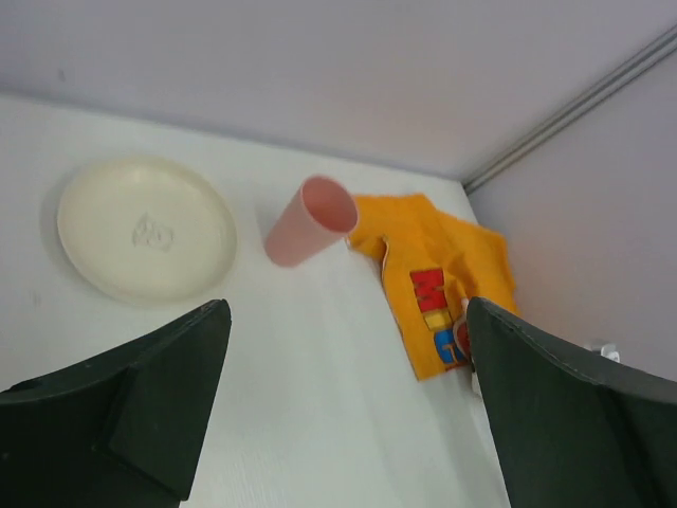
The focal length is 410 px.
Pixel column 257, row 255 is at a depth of 57.6 cm.
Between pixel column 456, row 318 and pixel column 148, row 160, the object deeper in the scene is pixel column 456, row 318.
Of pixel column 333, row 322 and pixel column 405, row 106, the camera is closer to pixel column 333, row 322.
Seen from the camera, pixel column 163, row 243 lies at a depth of 50.0 cm.
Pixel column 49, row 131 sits 48.4 cm from the camera.
